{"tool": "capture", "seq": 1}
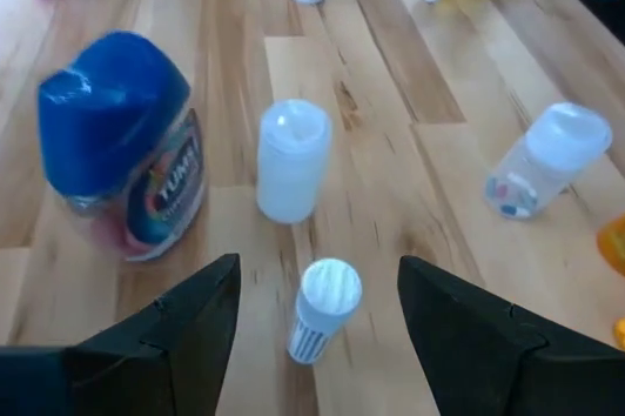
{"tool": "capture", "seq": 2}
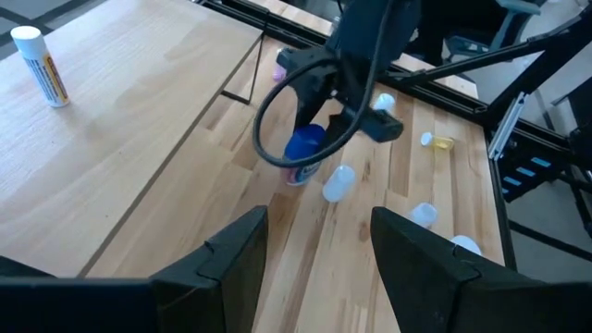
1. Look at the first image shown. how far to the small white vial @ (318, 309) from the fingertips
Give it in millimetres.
11 mm
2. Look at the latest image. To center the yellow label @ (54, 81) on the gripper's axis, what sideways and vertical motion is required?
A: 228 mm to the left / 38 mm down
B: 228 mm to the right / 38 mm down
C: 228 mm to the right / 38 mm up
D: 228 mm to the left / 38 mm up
D: 228 mm to the left / 38 mm up
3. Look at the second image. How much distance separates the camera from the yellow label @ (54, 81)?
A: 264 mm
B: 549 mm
A: 264 mm
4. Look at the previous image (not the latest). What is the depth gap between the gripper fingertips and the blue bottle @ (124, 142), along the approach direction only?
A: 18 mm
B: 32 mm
B: 32 mm
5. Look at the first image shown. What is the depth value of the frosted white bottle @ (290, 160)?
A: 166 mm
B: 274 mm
A: 166 mm
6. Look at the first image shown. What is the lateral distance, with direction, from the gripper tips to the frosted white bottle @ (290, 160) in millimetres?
11 mm to the left
